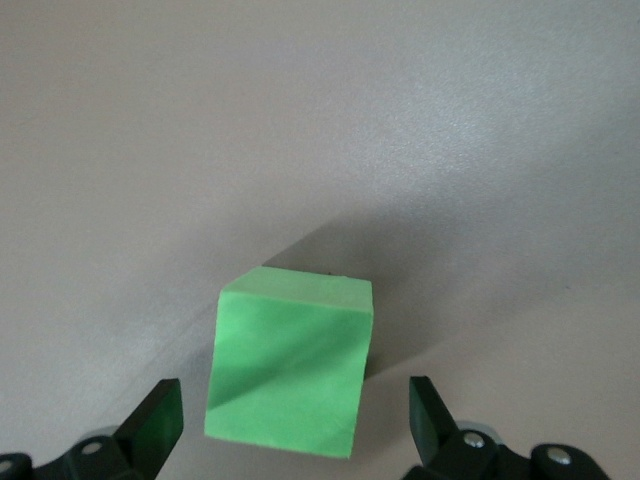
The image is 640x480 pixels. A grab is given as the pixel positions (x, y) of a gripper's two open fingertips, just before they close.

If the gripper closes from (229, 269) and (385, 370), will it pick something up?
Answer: Yes

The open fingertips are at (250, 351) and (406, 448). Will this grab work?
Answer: No

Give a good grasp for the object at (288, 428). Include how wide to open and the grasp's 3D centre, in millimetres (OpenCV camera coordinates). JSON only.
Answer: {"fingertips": [[213, 334], [388, 363]], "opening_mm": 83, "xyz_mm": [-11, 50, 179]}

